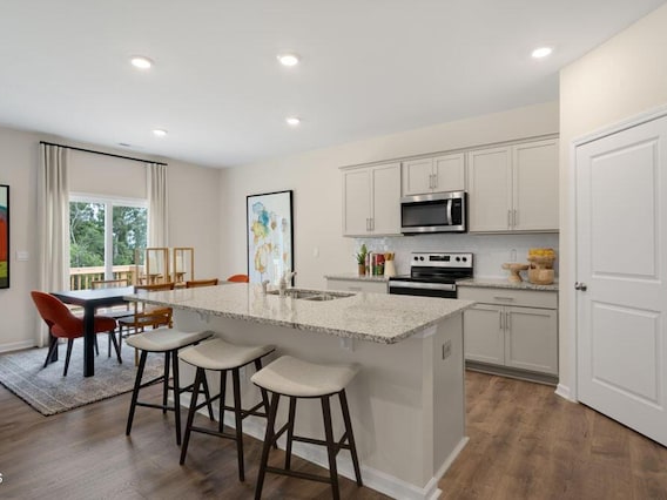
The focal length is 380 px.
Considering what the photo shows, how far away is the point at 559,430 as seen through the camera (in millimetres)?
2540

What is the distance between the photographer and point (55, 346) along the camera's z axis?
13.2ft

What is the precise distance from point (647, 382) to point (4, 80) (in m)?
5.32

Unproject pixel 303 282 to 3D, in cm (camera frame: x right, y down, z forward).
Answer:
(-45, 49, 580)

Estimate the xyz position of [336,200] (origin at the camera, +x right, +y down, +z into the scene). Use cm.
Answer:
(4, -70, 540)

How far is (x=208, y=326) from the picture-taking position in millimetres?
2803

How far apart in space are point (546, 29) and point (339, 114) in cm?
209

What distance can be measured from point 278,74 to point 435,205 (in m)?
2.05

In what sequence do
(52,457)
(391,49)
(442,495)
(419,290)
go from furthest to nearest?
(419,290) > (391,49) > (52,457) > (442,495)

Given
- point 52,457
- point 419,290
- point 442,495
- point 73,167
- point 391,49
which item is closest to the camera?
point 442,495

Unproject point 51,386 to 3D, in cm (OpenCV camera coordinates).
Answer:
(-248, 120, 340)

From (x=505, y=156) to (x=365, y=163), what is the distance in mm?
1620

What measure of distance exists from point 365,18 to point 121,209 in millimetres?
4744

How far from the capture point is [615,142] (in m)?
2.61

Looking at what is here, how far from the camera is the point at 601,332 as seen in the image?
273 centimetres

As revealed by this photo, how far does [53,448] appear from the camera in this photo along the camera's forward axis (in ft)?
7.86

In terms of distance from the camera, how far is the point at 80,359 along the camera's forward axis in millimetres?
4215

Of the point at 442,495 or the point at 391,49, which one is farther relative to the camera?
the point at 391,49

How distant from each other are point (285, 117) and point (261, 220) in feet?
7.77

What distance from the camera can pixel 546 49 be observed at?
275 centimetres

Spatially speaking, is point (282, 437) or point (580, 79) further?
point (580, 79)

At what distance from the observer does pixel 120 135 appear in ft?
15.9
